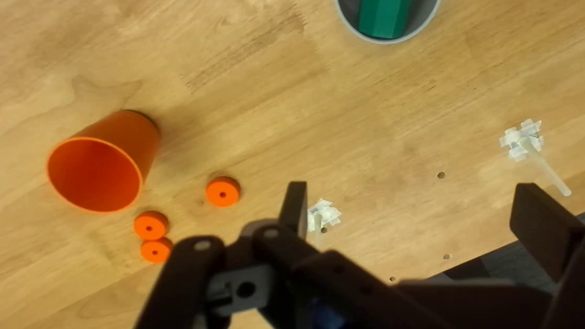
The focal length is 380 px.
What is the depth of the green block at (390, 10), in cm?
29.6
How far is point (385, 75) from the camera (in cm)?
39.2
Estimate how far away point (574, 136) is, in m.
0.441
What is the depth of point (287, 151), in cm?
42.7
